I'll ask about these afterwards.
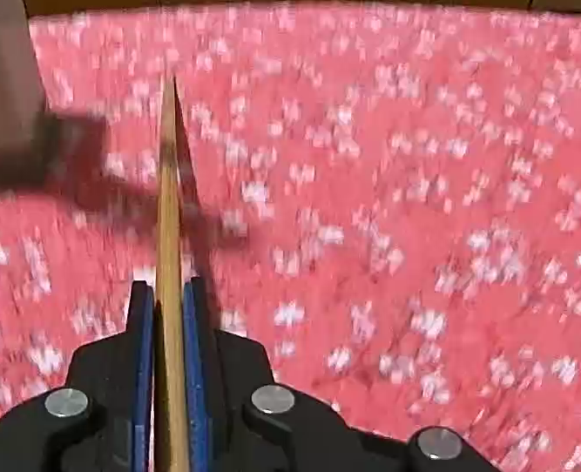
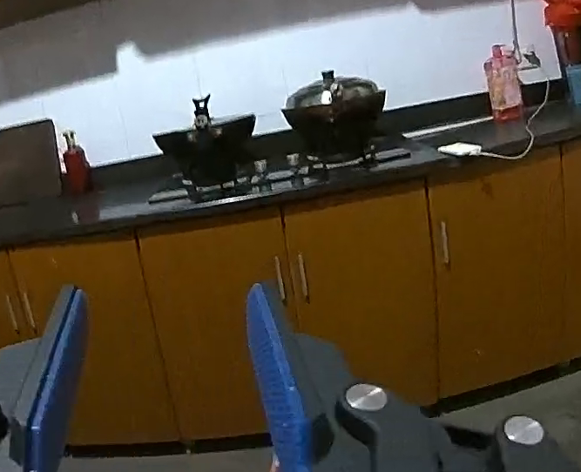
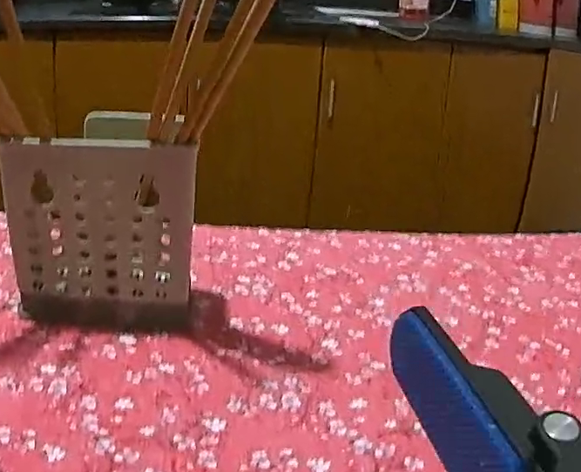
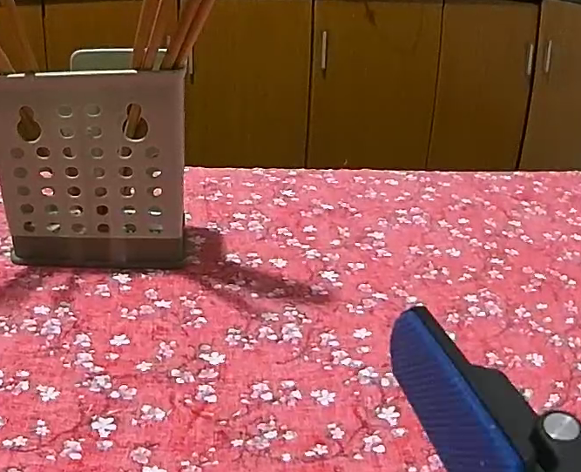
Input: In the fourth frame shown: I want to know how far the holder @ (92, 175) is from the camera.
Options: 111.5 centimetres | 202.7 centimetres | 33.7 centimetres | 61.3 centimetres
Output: 33.7 centimetres
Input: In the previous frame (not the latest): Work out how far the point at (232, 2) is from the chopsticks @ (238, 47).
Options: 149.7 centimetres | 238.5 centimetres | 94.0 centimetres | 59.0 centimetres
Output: 149.7 centimetres
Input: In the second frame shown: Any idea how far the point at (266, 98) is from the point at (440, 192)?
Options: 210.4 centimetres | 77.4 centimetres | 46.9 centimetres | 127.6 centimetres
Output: 77.4 centimetres
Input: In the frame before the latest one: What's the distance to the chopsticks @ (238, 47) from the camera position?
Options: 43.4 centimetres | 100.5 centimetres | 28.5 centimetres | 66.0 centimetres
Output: 28.5 centimetres
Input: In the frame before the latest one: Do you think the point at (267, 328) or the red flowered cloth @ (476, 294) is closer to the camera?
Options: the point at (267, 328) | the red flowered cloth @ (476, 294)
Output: the point at (267, 328)
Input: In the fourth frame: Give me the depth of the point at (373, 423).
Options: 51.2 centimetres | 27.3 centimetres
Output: 27.3 centimetres
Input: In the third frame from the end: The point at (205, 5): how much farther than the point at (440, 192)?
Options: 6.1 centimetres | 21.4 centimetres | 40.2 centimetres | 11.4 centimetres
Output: 40.2 centimetres
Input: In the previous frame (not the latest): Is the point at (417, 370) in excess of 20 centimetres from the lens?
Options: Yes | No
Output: No
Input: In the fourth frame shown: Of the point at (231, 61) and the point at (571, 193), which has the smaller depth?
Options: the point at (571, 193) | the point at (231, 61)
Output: the point at (571, 193)
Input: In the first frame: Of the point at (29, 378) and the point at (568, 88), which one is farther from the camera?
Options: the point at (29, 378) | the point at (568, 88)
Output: the point at (568, 88)
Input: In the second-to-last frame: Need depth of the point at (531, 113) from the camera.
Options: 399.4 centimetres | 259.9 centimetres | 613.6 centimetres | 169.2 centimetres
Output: 169.2 centimetres
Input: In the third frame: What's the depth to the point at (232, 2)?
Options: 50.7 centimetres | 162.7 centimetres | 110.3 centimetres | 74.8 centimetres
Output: 162.7 centimetres
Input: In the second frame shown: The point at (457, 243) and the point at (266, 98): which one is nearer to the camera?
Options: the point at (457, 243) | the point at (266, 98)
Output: the point at (457, 243)
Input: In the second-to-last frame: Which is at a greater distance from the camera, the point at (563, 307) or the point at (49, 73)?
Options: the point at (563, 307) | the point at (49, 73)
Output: the point at (49, 73)
